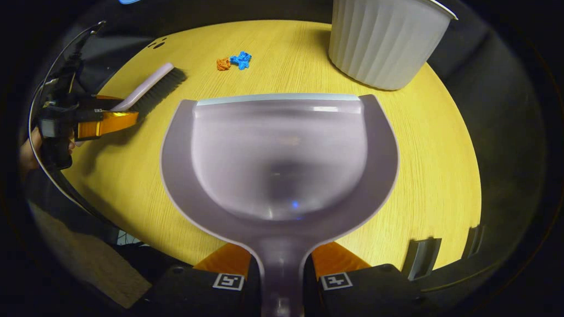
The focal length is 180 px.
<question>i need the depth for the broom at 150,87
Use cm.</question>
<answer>Around 24.3 centimetres.</answer>
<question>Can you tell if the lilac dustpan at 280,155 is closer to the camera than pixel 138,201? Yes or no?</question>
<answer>Yes.</answer>
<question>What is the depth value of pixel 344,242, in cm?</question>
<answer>18.0 centimetres.</answer>
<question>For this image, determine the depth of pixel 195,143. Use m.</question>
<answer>Its depth is about 0.176 metres.</answer>
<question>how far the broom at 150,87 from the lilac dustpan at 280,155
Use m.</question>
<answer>It comes to 0.302 metres.</answer>
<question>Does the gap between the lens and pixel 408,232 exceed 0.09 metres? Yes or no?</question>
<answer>Yes.</answer>
